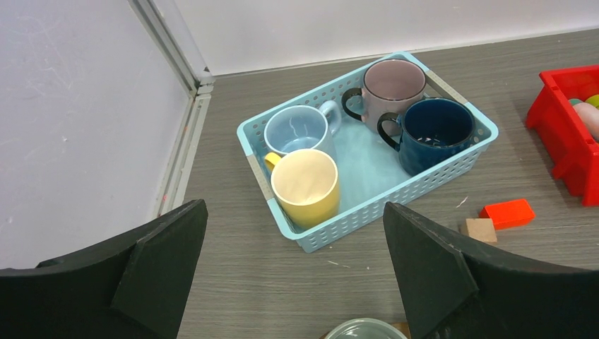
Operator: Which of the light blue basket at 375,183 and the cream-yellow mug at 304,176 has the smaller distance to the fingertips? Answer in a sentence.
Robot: The closer one is the cream-yellow mug.
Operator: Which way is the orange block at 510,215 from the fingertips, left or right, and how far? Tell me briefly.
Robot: 26.2 centimetres right, approximately.
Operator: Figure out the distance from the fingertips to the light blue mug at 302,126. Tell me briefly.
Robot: Roughly 32.5 centimetres.
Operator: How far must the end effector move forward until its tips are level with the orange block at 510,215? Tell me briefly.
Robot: 11.4 centimetres from the fingertips.
